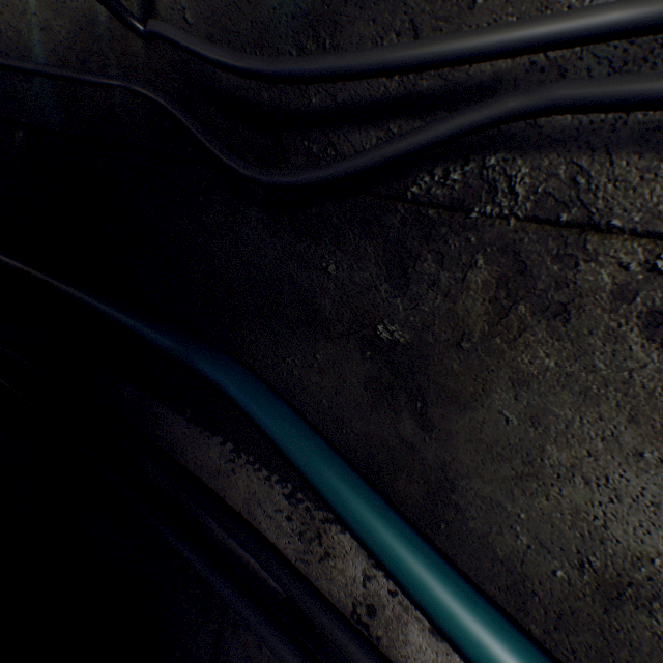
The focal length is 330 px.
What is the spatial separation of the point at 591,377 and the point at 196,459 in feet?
4.06

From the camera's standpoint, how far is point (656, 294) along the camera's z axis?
1.85ft

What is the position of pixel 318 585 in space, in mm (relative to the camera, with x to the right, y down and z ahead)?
(-40, 780, 1017)

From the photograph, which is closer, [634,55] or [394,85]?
[634,55]

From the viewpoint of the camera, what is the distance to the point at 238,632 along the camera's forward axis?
1.16m

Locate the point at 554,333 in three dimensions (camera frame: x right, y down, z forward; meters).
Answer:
(0.45, 0.00, 0.66)

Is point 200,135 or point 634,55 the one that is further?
point 200,135

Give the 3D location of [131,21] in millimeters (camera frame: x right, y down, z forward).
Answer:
(-612, -948, 1013)

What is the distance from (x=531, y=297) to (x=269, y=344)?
730 mm

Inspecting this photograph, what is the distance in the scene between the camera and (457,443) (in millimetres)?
790

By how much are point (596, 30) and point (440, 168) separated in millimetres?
309

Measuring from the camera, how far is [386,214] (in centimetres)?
83

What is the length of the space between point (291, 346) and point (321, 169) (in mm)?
509

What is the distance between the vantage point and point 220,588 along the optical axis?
3.18 feet

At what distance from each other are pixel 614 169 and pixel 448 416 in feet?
1.89

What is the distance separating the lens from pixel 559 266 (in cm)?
64

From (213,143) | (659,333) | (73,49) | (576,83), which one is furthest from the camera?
(73,49)

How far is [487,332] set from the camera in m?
0.74

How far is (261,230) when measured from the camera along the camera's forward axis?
3.39 feet

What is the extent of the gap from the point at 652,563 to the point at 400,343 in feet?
1.99

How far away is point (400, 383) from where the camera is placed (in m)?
0.87

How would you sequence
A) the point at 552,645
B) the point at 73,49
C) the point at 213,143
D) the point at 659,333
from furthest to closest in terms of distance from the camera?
the point at 73,49 > the point at 213,143 > the point at 552,645 > the point at 659,333

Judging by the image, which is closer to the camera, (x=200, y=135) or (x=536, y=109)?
(x=536, y=109)
